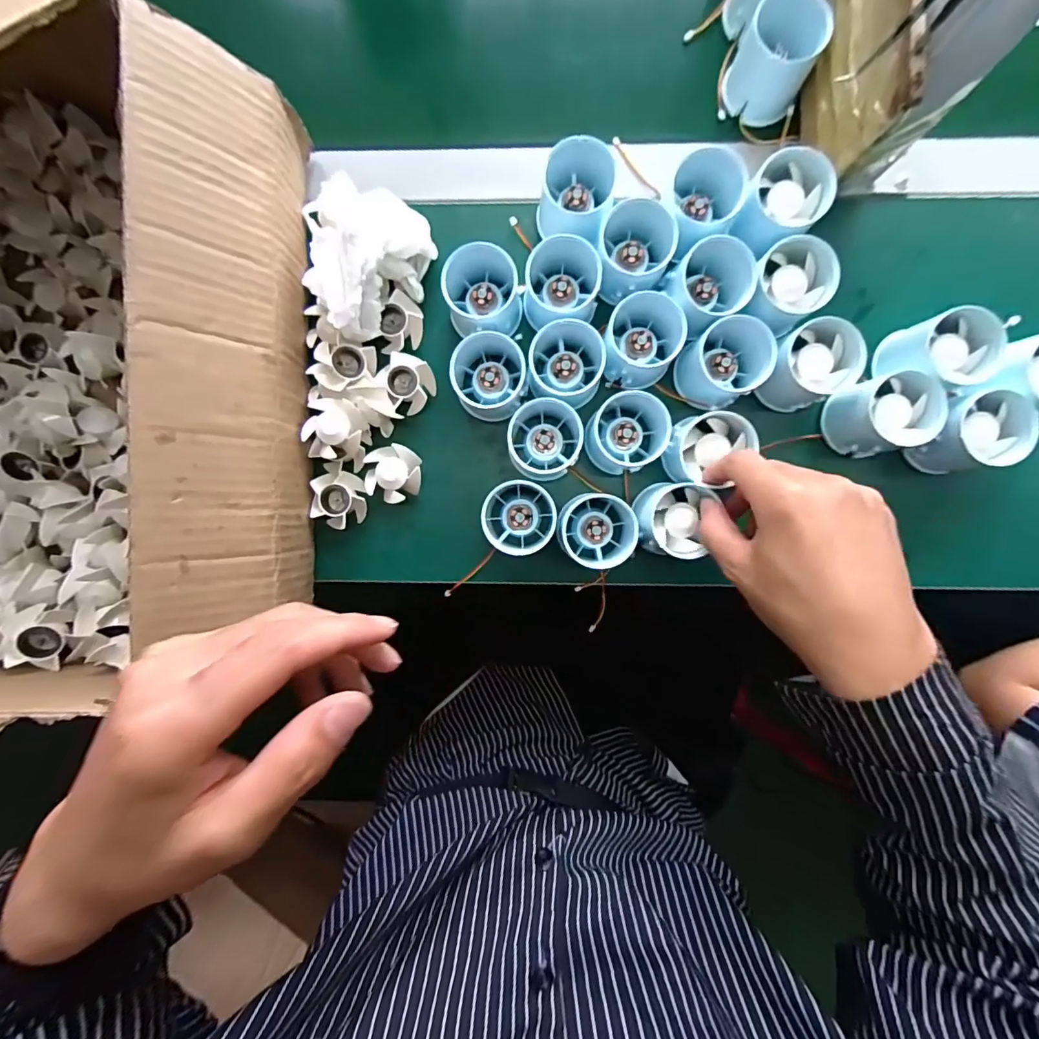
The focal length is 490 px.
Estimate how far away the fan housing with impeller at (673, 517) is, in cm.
35.3
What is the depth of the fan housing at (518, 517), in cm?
36.7
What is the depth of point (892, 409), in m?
0.321
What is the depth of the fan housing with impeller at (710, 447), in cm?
35.1
